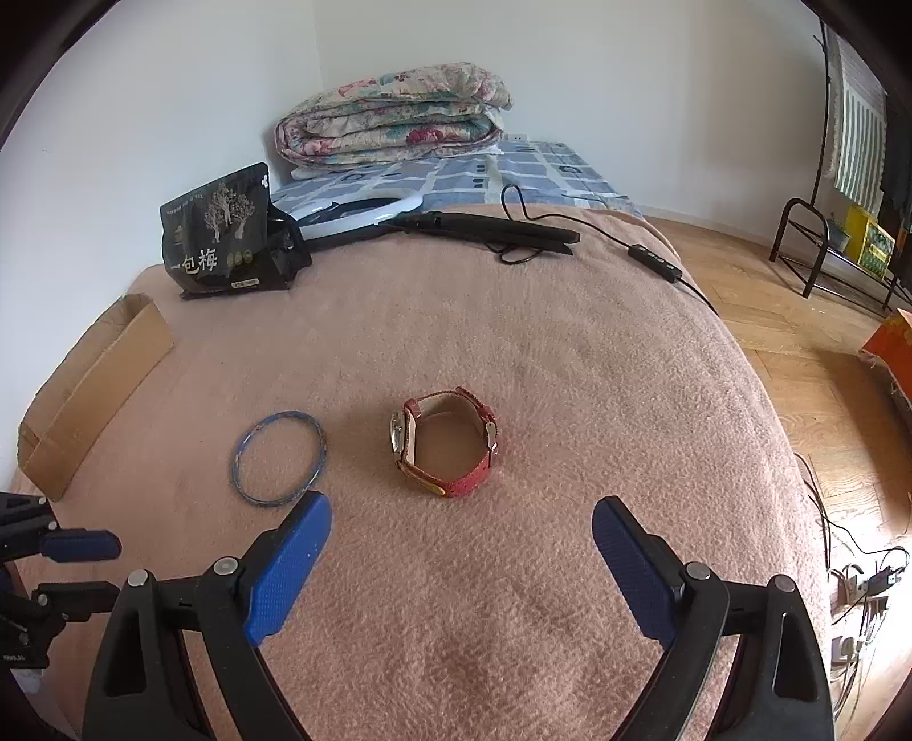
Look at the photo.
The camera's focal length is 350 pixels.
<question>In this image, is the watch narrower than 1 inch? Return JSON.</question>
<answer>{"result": false}</answer>
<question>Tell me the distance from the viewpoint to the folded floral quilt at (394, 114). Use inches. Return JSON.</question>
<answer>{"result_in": 31.0}</answer>
